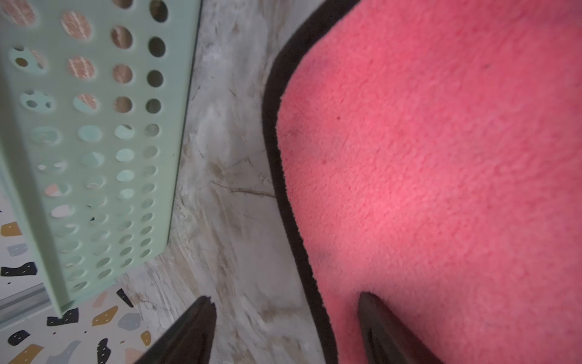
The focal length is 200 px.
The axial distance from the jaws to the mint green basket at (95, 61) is 33 mm.
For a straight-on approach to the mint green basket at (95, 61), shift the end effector 78 mm to the left and 93 mm up.
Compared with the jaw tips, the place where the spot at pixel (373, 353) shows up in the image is lower.
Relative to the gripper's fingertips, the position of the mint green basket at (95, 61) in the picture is higher.
